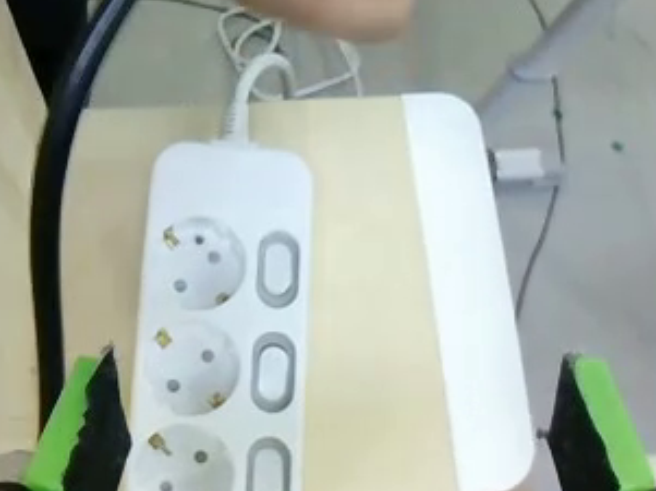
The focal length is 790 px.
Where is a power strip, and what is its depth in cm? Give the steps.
Position in the image: (225, 271)
Opposite edges: (135, 355), (305, 363)
Apparent size = sqrt((305 - 135)^2 + (363 - 355)^2) = 170 px
True size: about 6.7 cm
Distance from the camera = focal length * true size / apparent size = 790 * 6.7 / 170 = 31.1 cm
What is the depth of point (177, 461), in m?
0.283
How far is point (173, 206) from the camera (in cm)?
31.6
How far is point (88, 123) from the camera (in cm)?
37.1
